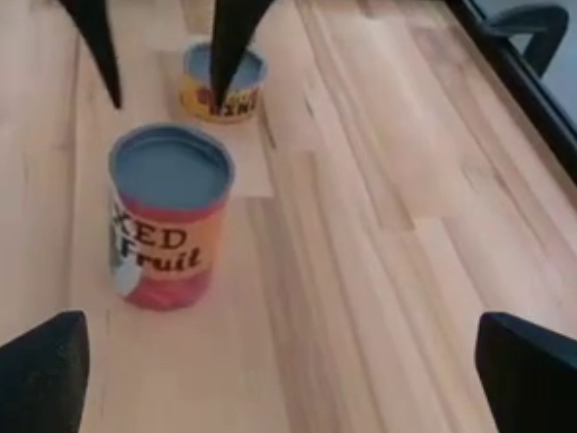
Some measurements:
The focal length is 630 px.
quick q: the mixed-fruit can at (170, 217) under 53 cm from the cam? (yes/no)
yes
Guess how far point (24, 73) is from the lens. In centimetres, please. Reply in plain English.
Looks like 48.1 cm.
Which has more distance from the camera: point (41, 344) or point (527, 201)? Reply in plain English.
Point (527, 201) is the more distant one.
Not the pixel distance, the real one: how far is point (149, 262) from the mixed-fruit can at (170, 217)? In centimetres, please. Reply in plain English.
About 3.6 cm apart.
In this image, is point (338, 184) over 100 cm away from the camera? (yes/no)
no
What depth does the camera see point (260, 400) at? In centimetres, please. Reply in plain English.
Roughly 33.3 cm.
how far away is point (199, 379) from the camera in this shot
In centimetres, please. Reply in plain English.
Close to 33.3 cm.
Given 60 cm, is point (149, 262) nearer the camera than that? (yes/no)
yes
